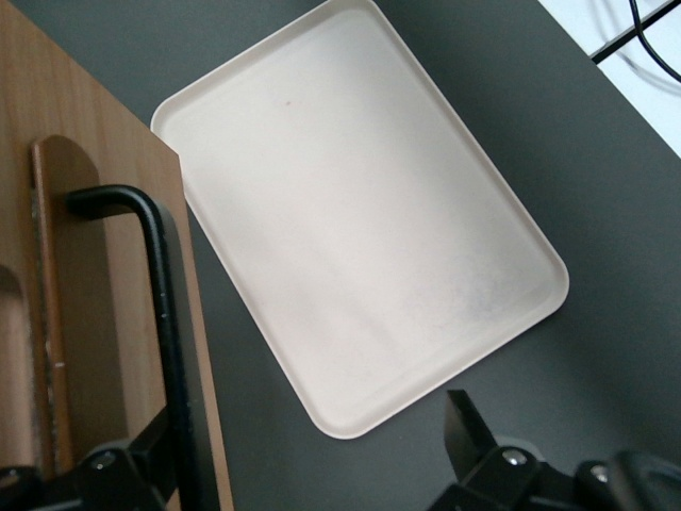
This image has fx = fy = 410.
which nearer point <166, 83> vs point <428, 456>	Point <428, 456>.
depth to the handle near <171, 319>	5 inches.
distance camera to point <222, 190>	16 inches.
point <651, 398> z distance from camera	14 inches.
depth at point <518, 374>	15 inches.
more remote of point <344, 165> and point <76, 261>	Point <344, 165>.
